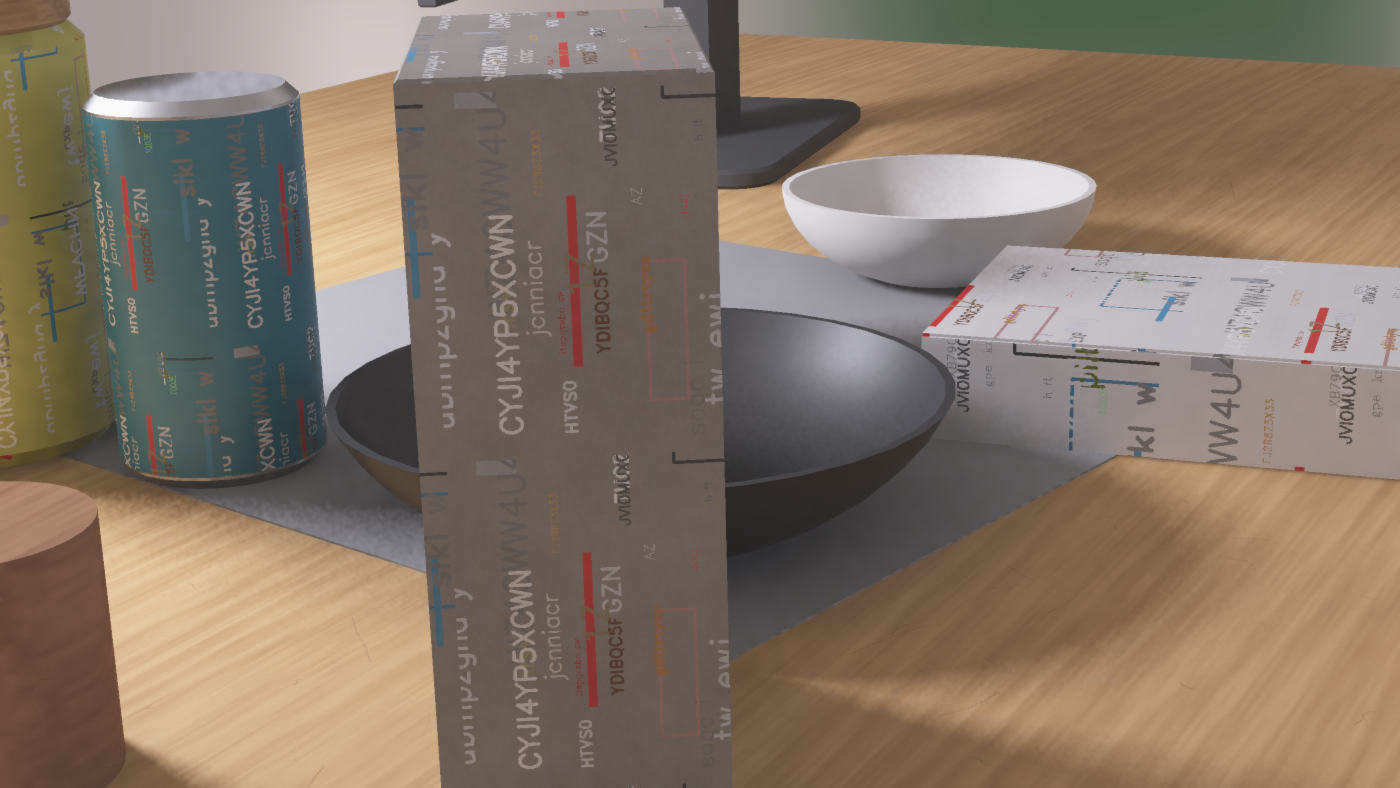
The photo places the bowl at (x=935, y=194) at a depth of 96.6 cm.
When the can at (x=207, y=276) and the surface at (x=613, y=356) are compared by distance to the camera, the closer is the surface at (x=613, y=356).
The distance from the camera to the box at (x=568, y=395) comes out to 42.2 cm.
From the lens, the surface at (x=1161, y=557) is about 60.4 cm away.
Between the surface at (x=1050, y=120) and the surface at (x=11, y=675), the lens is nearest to the surface at (x=11, y=675).
